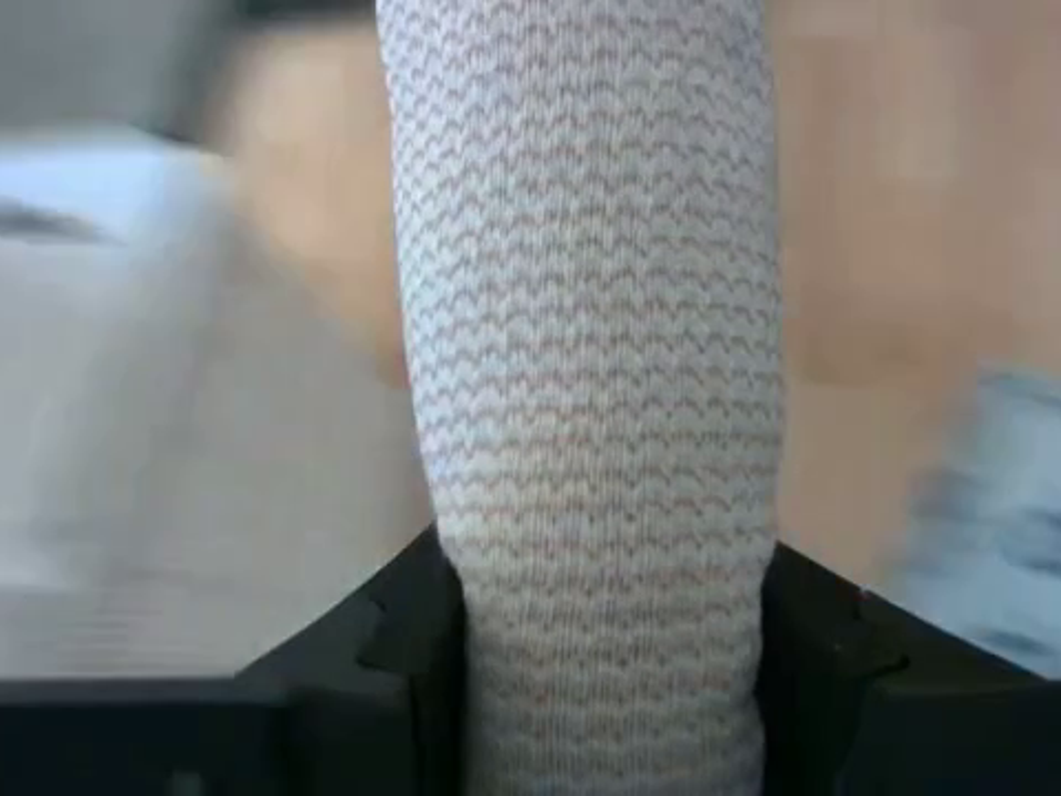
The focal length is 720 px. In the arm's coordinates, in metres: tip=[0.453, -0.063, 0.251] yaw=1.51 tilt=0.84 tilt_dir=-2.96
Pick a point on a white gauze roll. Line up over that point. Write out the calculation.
White gauze roll: at (580, 352)
Where the gripper would land: (589, 530)
Error right in the picture ≈ 0.007 m
Error up in the picture ≈ 0.005 m
Picture right, in the arm's axes = (cos(yaw), sin(yaw)) = (cos(1.51), sin(1.51)) = (0.061, 0.998)
Picture up, in the arm's axes = (-sin(yaw), cos(yaw)) = (-0.998, 0.061)
Move = error right · picture right + error up · picture up = 0.007 · (0.061, 0.998) + 0.005 · (-0.998, 0.061) = (-0.005, 0.007) m
New position = tip + move = (0.453, -0.063) + (-0.005, 0.007) = (0.448, -0.056) m
Length of the move = √((-0.005)² + 0.007²) = 0.009 m
Already lined up (within 0.02 m)? 0.009 < 0.02, so yes
